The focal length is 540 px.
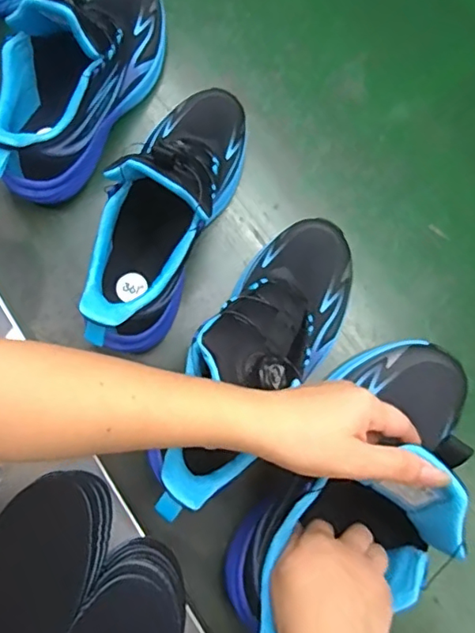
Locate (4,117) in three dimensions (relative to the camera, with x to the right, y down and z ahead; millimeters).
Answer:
(-203, -174, 426)

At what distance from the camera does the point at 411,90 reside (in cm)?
56.6

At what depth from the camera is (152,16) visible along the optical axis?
0.50 meters

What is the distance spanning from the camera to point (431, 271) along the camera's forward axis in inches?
21.18

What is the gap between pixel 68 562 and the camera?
0.41 meters

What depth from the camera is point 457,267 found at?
540 millimetres

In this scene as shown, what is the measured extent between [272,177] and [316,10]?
0.21 m

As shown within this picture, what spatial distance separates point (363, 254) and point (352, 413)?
0.22 meters

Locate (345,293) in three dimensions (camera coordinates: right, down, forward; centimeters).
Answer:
(8.9, -2.7, 48.2)

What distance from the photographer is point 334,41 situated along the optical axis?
562mm

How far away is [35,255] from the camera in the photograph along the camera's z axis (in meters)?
0.51

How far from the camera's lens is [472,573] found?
0.51m

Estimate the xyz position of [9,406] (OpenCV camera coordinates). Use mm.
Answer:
(-115, 42, 267)

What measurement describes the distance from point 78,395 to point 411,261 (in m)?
0.37

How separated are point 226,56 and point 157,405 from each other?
1.377ft

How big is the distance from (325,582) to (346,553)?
0.03 metres

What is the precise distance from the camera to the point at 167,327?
0.48 metres
